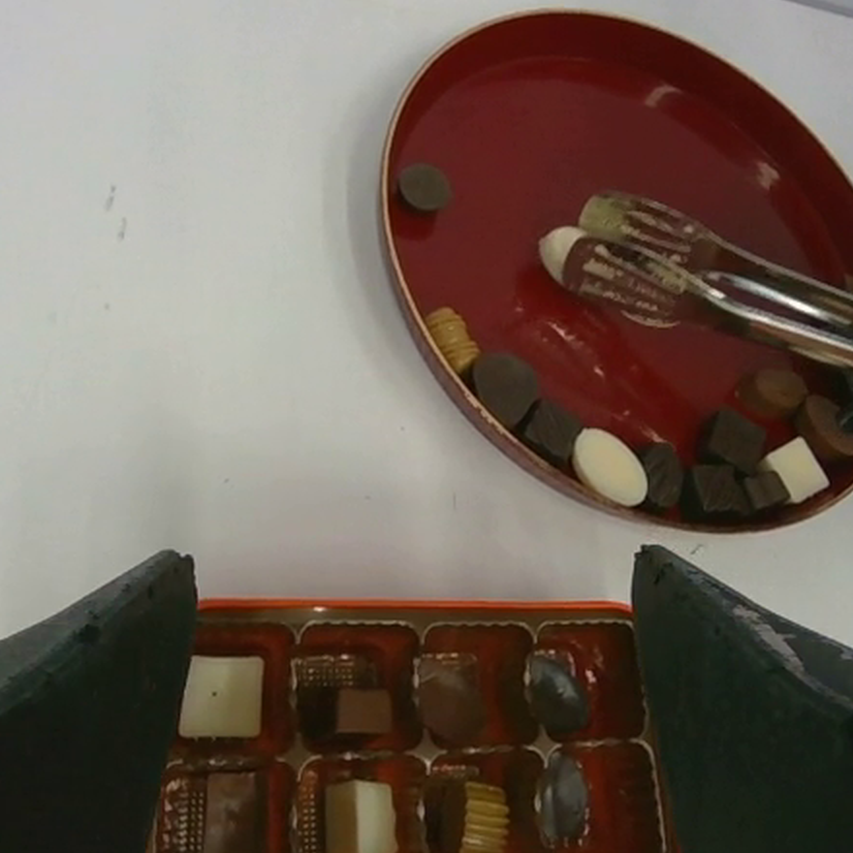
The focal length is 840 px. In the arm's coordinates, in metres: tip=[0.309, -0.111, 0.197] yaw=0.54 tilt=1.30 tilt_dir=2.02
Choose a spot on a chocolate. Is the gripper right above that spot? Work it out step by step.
Chocolate: at (731, 437)
Going straight down, the gripper lands at: (280, 684)
Error right in the picture ~ 0.208 m
Error up in the picture ~ 0.124 m
Picture right, in the arm's axes = (cos(yaw), sin(yaw)) = (cos(0.54), sin(0.54)) = (0.858, 0.514)
Picture up, in the arm's axes = (-sin(yaw), cos(yaw)) = (-0.514, 0.858)
Move = error right * picture right + error up * picture up = 0.208 * (0.858, 0.514) + 0.124 * (-0.514, 0.858) = (0.115, 0.213) m
New position = tip + move = (0.309, -0.111) + (0.115, 0.213) = (0.424, 0.102) m
Length of the move = sqrt(0.115**2 + 0.213**2) = 0.242 m
Lined up (within 0.02 m)? 0.242 >= 0.02, so no
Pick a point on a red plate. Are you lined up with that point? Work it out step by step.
Red plate: at (565, 107)
Going straight down, the gripper lands at: (280, 684)
Error right in the picture ~ 0.139 m
Error up in the picture ~ 0.316 m
Picture right, in the arm's axes = (cos(yaw), sin(yaw)) = (cos(0.54), sin(0.54)) = (0.858, 0.514)
Picture up, in the arm's axes = (-sin(yaw), cos(yaw)) = (-0.514, 0.858)
Move = error right * picture right + error up * picture up = 0.139 * (0.858, 0.514) + 0.316 * (-0.514, 0.858) = (-0.043, 0.343) m
New position = tip + move = (0.309, -0.111) + (-0.043, 0.343) = (0.266, 0.232) m
Length of the move = sqrt((-0.043)**2 + 0.343**2) = 0.346 m
Lined up (within 0.02 m)? 0.346 >= 0.02, so no
